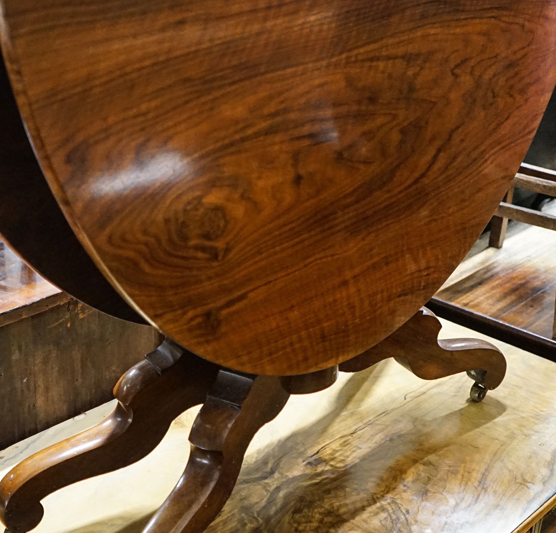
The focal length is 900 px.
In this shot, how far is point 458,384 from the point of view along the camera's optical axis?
152 centimetres

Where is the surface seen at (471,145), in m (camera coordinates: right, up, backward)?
(0.24, 0.15, -1.12)

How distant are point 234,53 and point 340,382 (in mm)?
832

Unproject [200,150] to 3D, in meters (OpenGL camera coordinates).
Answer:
(-0.07, 0.10, -0.79)

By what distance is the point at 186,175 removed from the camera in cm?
79

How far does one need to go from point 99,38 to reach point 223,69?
5.2 inches

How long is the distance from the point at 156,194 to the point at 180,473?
61cm

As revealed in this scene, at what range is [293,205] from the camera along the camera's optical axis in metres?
0.92

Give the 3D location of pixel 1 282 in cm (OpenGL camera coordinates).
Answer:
(-45, -3, -147)

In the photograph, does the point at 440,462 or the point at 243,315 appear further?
the point at 440,462

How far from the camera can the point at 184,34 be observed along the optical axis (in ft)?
2.42

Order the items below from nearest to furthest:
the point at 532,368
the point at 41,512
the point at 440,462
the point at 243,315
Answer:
the point at 243,315 → the point at 41,512 → the point at 440,462 → the point at 532,368

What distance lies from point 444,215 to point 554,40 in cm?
27

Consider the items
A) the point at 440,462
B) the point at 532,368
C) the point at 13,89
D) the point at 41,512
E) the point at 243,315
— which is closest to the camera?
the point at 13,89

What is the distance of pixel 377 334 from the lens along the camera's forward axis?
1.14 m

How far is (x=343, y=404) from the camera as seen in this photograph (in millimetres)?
1450

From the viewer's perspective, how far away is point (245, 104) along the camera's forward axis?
82cm

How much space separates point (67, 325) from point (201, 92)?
81cm

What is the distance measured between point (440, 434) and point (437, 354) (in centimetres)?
13

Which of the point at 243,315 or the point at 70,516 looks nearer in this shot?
the point at 243,315

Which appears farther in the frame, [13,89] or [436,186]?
[436,186]

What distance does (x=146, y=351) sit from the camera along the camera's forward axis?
1.65m

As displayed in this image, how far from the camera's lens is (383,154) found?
1.00 m
